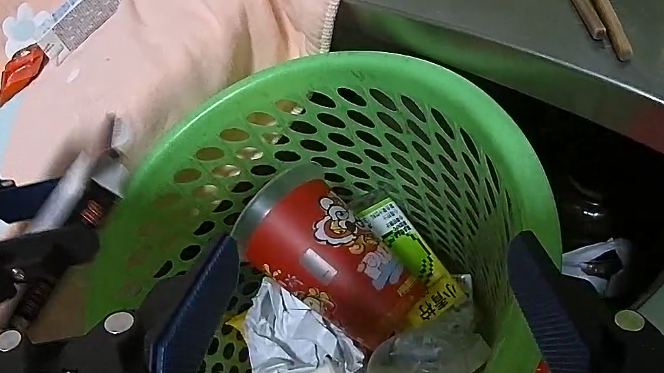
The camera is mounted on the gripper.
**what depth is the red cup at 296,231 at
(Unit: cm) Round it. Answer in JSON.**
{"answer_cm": 25}

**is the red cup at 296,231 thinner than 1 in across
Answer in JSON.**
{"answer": false}

